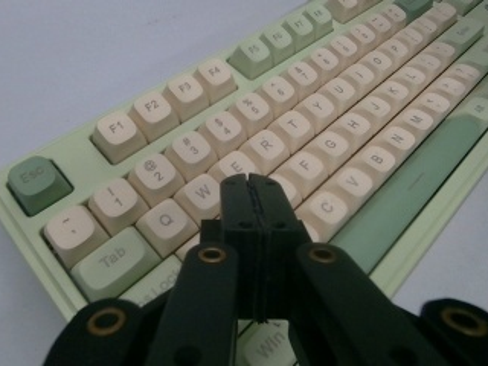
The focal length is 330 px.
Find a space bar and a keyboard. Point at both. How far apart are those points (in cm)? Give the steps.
Space bar: pixel (374, 227), depth ≈ 13.2 cm
Keyboard: pixel (363, 102), depth ≈ 17.0 cm
Offset in the image plane ≈ 6.1 cm
Depth offset = 17.0 − 13.2 = 3.8 cm
Distance = √(offset in the image plane² + depth offset²) = √(6.1² + 3.8²) = 7.2 cm
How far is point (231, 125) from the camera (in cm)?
15.0
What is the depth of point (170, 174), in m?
0.134
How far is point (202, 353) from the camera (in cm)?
4.9
